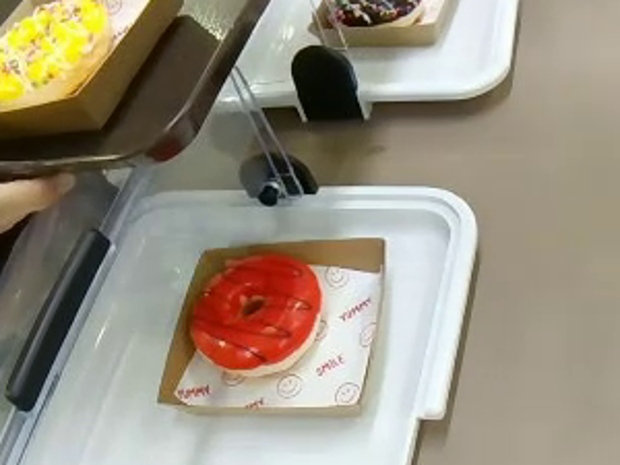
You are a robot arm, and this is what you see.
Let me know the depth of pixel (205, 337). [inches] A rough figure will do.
20 in
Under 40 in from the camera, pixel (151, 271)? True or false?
True
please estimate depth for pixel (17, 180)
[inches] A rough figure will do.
15 in
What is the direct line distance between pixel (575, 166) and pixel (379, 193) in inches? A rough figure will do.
6 in
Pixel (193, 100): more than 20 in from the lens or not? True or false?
False
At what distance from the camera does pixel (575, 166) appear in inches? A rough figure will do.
22 in
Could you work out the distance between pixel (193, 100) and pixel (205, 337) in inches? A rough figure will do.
7 in
